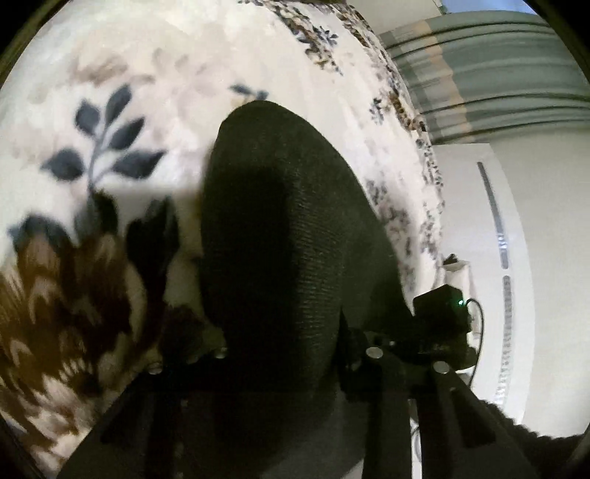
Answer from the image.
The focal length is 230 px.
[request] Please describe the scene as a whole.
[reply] A dark, soft-looking piece of fabric rises in the centre of the view, between the black parts of a gripper. Beneath it lies a pale, plush textile with a pattern of dark leaves and brown flowers. A grey-green draped cloth, a white surface with narrow grey strips and a small black device with a green light are visible towards the right.
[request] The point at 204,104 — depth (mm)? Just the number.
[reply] 112
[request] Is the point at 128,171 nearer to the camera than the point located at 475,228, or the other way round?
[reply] point at 128,171
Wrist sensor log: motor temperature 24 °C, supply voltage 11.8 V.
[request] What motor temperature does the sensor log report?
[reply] 24 °C
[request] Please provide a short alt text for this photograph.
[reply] A gripper is positioned at a piece of dark fabric above a floral-patterned textile.
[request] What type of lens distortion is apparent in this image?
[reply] Wide-angle, fisheye-style distortion
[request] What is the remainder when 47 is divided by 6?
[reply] 5
